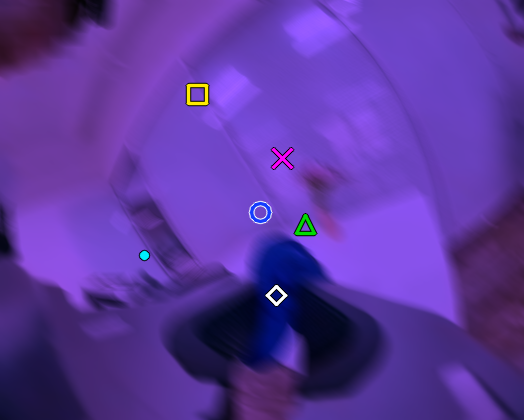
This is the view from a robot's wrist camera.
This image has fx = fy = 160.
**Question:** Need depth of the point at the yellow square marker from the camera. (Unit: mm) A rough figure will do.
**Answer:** 1066

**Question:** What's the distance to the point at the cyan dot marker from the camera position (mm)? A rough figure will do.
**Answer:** 1972

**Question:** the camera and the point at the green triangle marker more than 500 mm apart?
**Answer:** Yep.

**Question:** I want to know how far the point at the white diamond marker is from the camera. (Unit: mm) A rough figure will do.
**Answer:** 100

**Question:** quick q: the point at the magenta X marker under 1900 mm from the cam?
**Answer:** Yep.

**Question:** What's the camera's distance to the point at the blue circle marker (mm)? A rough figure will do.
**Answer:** 1200

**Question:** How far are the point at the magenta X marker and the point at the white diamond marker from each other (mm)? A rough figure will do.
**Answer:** 992

